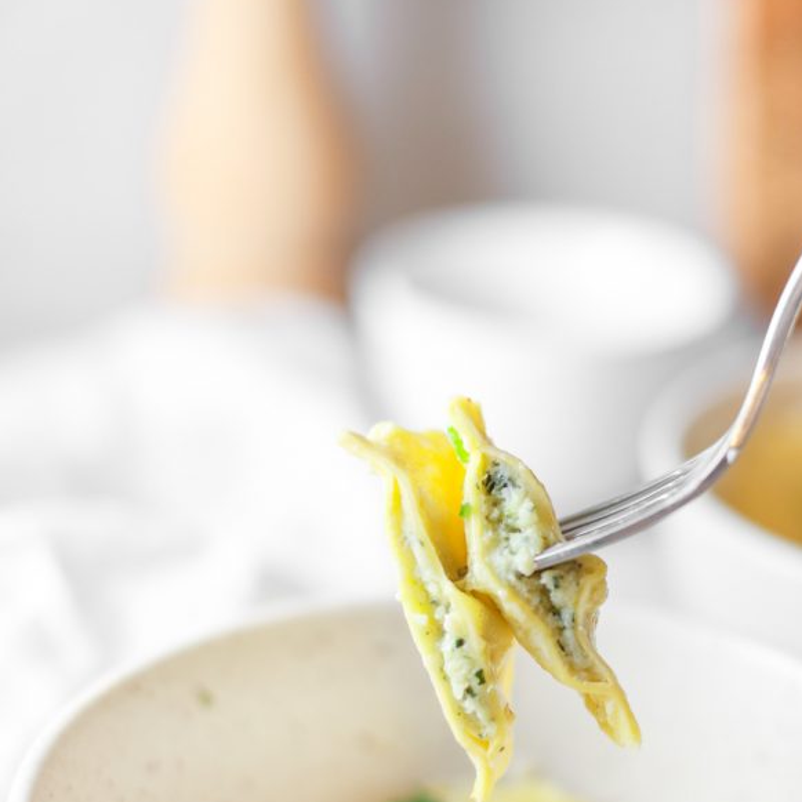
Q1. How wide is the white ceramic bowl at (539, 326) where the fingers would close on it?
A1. Maybe 0.089 metres.

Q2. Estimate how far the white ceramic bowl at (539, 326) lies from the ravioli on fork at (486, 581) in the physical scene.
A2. About 0.285 metres apart.

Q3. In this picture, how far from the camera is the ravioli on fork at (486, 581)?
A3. I'd estimate 0.402 metres.

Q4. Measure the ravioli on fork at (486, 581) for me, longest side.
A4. I'd say 0.057 metres.

